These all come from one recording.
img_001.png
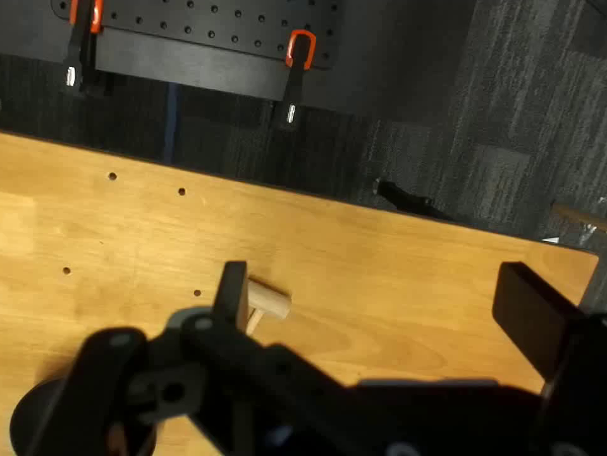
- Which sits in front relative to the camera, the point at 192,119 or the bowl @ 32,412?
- the bowl @ 32,412
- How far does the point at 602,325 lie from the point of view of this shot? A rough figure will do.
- about 12 centimeters
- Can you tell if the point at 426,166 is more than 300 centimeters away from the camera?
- no
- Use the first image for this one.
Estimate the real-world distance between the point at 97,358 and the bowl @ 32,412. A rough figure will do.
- about 59 centimeters
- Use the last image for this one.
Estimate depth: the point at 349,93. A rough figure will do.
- about 54 centimeters
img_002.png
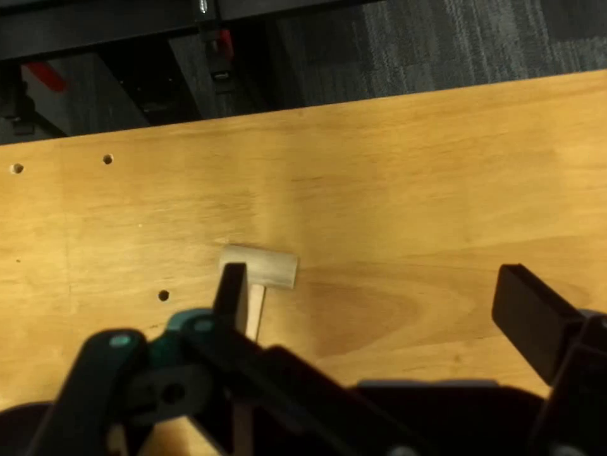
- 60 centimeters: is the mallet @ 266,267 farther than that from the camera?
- no
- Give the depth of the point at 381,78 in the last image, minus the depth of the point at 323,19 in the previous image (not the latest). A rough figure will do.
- 71 centimeters
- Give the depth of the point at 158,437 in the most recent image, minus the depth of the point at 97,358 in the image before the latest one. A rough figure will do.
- 28 centimeters
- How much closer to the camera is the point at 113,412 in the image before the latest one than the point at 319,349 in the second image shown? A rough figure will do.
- 30 centimeters
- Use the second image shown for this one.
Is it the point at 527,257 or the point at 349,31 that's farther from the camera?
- the point at 349,31
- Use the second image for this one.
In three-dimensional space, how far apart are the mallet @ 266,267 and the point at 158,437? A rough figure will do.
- about 17 centimeters
